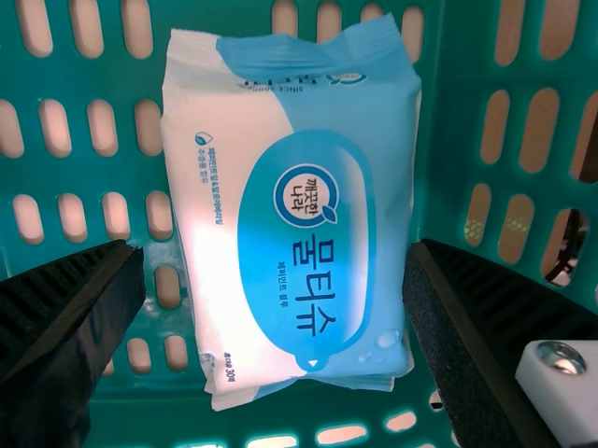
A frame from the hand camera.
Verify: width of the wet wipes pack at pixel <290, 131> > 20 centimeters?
no
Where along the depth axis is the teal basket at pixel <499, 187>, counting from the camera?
The camera is 13.2 centimeters from the teal basket at pixel <499, 187>.
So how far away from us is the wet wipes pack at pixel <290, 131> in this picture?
Close to 11.2 centimeters.
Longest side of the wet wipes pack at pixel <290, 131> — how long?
12.5 centimeters, roughly.
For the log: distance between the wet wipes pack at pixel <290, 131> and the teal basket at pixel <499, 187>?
Estimated: 8.0 centimeters.
